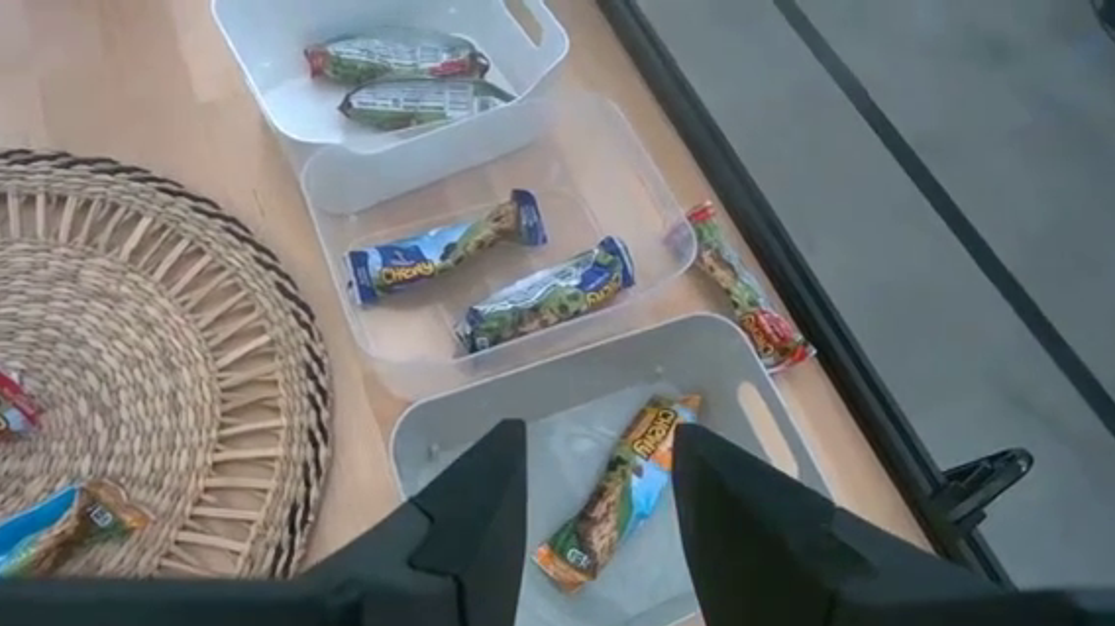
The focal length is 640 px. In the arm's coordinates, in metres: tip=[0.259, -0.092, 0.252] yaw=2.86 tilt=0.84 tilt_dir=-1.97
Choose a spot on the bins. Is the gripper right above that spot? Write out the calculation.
Bins: at (558, 420)
Where the gripper would land: (495, 605)
Gap right in the image ≈ 0.034 m
Gap up in the image ≈ 0.105 m
Image right, in the arm's axes = (cos(yaw), sin(yaw)) = (cos(2.86), sin(2.86)) = (-0.961, 0.278)
Image up, in the arm's axes = (-sin(yaw), cos(yaw)) = (-0.278, -0.961)
Move = gap right · image right + gap up · image up = 0.034 · (-0.961, 0.278) + 0.105 · (-0.278, -0.961) = (-0.062, -0.091) m
New position = tip + move = (0.259, -0.092) + (-0.062, -0.091) = (0.197, -0.183) m
Length of the move = √((-0.062)² + (-0.091)²) = 0.110 m
Lined up (within 0.02 m)? 0.110 ≥ 0.02, so no
